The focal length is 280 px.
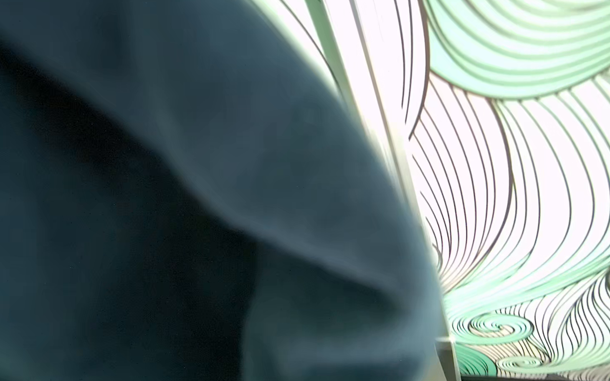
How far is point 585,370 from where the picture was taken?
0.59 metres

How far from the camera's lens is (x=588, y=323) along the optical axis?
17.83 inches

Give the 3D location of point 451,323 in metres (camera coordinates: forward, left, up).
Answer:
(0.543, -0.298, -0.253)

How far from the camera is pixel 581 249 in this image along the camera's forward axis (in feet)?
1.10

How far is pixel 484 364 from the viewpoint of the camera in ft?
2.19

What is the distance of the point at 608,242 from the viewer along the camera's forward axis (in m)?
0.32

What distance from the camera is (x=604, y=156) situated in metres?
0.25

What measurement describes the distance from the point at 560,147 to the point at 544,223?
109 mm

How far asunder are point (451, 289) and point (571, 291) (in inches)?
6.46

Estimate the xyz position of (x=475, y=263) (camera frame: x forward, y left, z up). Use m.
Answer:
(0.395, -0.249, -0.101)

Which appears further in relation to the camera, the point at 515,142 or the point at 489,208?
the point at 489,208

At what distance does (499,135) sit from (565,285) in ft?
1.00

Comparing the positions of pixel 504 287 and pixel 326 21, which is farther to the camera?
pixel 504 287

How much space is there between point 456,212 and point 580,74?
0.526 feet

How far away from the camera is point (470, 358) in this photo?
25.77 inches

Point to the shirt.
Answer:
[133, 222]

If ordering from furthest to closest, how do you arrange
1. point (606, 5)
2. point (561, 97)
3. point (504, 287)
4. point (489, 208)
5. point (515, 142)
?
point (504, 287), point (489, 208), point (515, 142), point (561, 97), point (606, 5)

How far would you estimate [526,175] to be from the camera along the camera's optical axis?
279 millimetres
